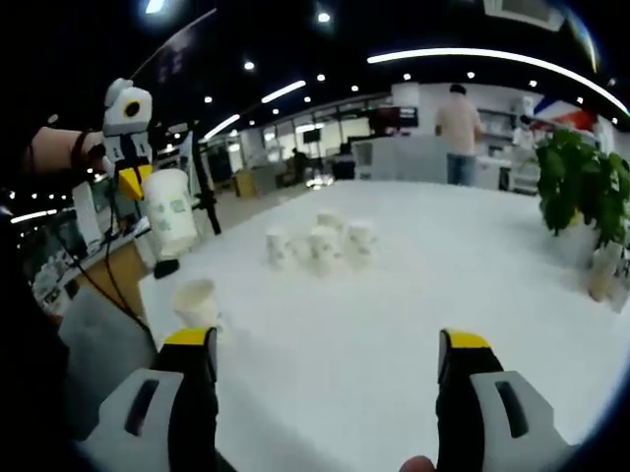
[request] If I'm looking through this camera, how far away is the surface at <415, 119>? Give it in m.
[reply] 2.50 m
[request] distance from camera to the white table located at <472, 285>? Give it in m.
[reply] 0.28 m
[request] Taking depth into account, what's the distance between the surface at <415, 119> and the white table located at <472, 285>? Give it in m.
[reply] 3.09 m
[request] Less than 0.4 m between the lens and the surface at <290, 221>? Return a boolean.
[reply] False
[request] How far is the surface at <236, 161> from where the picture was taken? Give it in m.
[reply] 5.15 m
